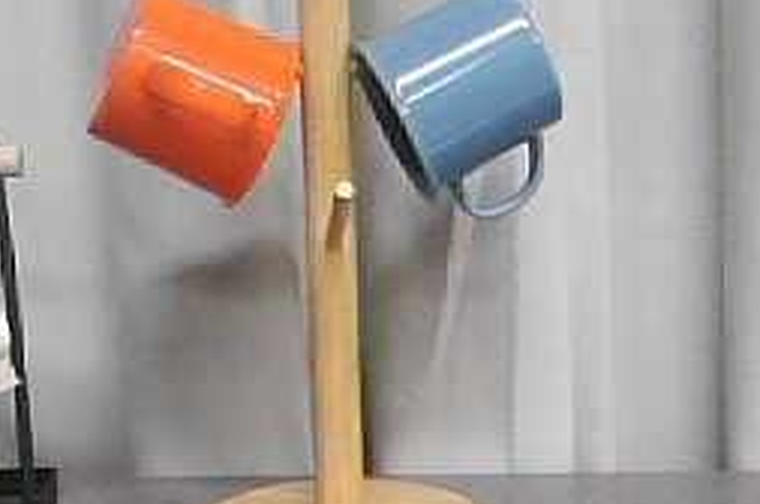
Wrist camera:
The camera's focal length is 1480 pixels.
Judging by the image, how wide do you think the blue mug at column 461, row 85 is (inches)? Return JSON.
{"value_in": 2.9}
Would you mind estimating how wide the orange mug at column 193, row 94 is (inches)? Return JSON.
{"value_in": 2.9}
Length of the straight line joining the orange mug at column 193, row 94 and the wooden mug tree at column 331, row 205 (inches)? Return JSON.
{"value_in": 2.9}
